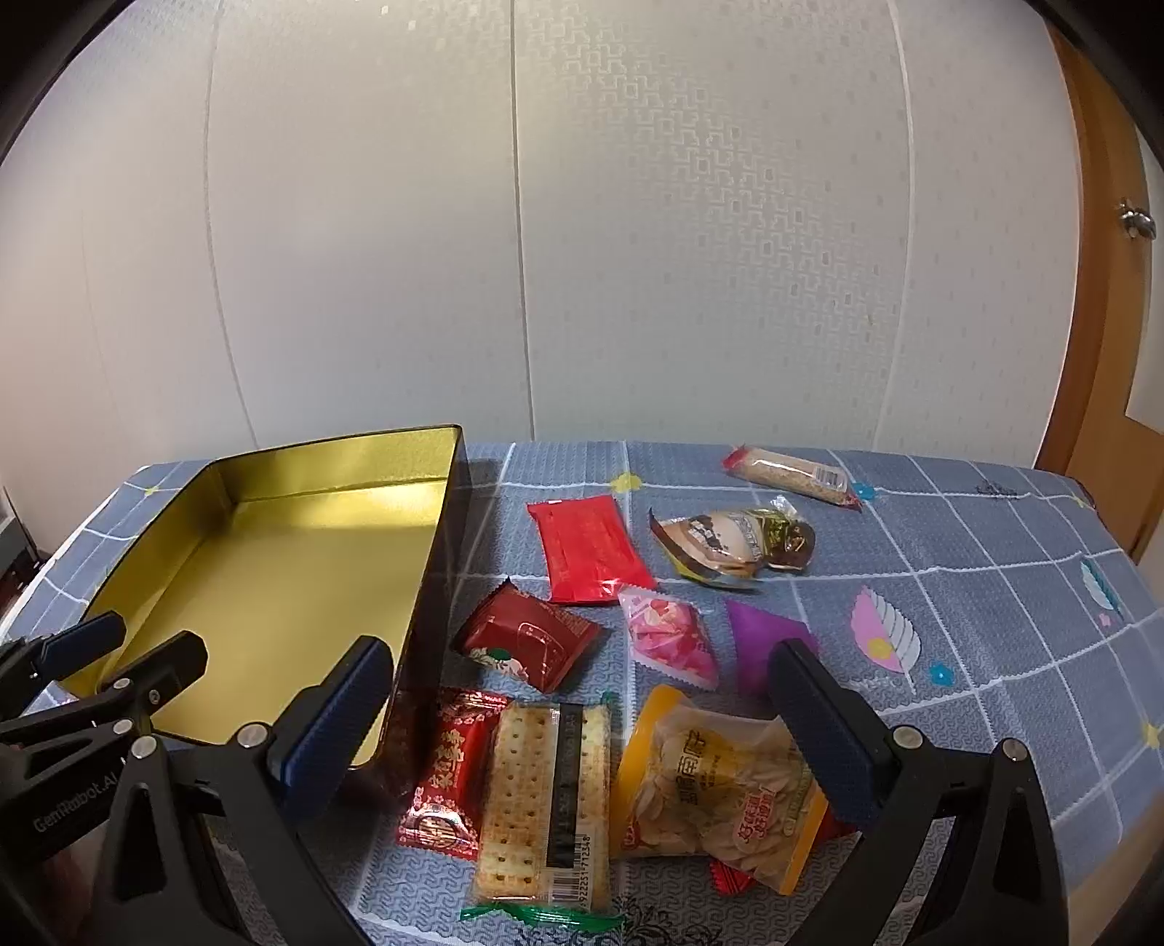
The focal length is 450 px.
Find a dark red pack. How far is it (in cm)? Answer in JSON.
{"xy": [532, 641], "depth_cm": 19.8}
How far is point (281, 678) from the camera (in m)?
0.199
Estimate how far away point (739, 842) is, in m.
0.111
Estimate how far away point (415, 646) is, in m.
0.172
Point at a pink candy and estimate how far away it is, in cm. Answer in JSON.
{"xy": [670, 637], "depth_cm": 19.8}
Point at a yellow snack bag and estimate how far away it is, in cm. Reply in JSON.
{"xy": [717, 786], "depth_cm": 12.6}
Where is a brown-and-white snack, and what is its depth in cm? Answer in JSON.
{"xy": [735, 543], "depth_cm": 24.0}
